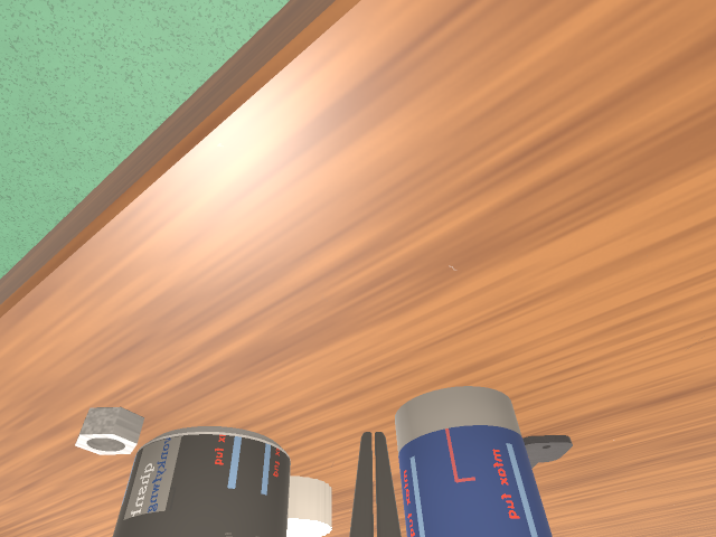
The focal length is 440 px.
Is the separation between the nut seen at (110, 427) and the camera under 0.3 meters?

Yes.

What's the range from the camera to the cap seen at (309, 508)?

0.221 meters.

What's the z-distance of the key seen at (546, 448) from the camera?

0.207 meters.

From where this photo was taken, how far away is point (634, 433)?

0.208 meters.

Is point (512, 302) set back farther from the camera than point (159, 410)?

No.

